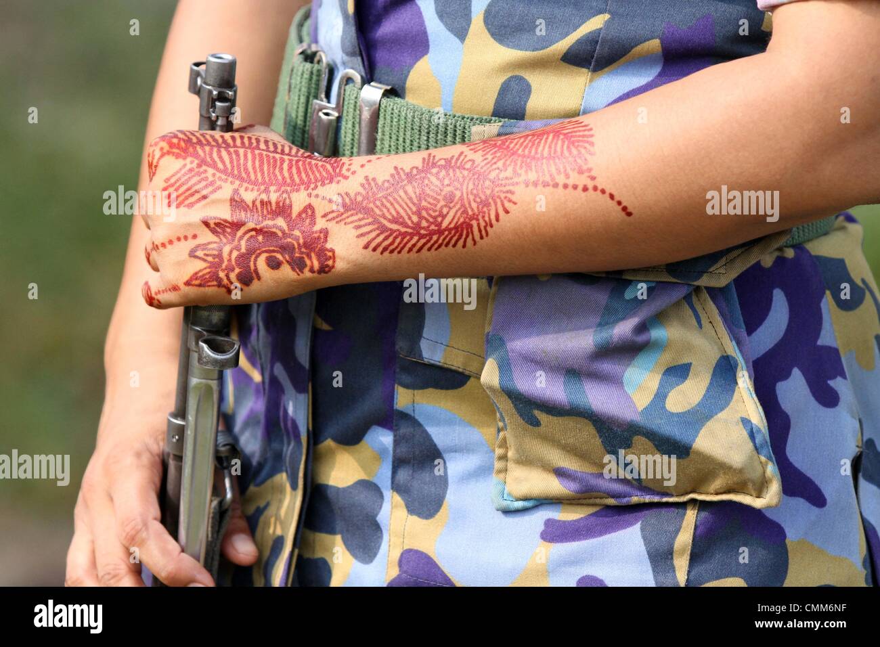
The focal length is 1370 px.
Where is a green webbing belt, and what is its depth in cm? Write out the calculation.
Pixel: (395, 120)
Edges: (281, 85), (822, 235)
Size in pixels = √((822 − 281)² + (235 − 85)²) = 561 px
Real size ≈ 29.8 cm
Depth = focal length × real size / size in pixels = 1370 × 29.8 / 561 = 72.8 cm
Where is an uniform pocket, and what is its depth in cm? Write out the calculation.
Pixel: (623, 394)
Edges: (486, 352), (768, 442)
Size in pixels = √((768 − 486)² + (442 − 352)²) = 296 px
Real size ≈ 14.6 cm
Depth = focal length × real size / size in pixels = 1370 × 14.6 / 296 = 67.6 cm
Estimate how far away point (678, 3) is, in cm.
65.9
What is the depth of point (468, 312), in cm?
70.7
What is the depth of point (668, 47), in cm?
66.3
